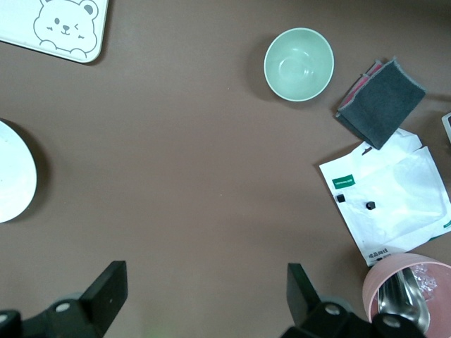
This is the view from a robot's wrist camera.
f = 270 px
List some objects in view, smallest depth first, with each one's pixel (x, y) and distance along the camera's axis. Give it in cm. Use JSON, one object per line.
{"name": "white bear tray", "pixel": [70, 29], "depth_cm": 49.9}
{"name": "green bowl", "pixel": [299, 63], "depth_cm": 50.1}
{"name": "dark green cloth", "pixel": [382, 104], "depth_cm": 51.6}
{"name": "white plate", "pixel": [17, 169], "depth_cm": 55.0}
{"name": "metal spoon", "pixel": [401, 294], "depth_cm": 55.6}
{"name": "white plastic bag", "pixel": [392, 198], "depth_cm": 56.7}
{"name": "clear plastic wrapper", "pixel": [425, 282], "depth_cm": 57.4}

